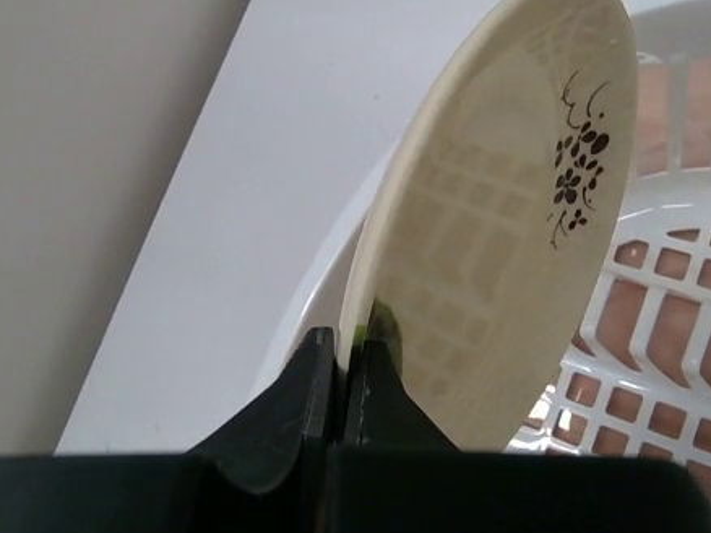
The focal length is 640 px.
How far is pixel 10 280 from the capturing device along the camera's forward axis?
453 mm

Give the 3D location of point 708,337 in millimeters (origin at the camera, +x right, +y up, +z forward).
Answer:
(172, -34, 303)

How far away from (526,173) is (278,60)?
1.143ft

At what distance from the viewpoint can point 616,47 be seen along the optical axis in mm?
174

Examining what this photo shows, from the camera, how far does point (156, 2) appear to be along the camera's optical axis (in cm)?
48.0

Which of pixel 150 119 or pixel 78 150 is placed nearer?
pixel 78 150

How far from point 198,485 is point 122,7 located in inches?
19.21

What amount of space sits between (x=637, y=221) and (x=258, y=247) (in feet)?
0.829

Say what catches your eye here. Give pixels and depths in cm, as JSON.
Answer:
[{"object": "cream plate", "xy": [505, 205], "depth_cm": 18.5}]

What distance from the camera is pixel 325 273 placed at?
24.5cm

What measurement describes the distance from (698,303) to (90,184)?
415 millimetres

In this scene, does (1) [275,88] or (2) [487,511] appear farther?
(1) [275,88]

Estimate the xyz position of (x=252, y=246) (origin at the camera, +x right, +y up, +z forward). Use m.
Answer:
(-0.074, 0.015, 0.465)

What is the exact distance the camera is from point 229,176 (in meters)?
0.488

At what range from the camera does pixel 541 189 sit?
0.648 feet

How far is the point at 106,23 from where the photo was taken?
1.484 feet

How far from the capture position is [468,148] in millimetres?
158

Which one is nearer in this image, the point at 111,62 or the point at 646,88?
the point at 646,88
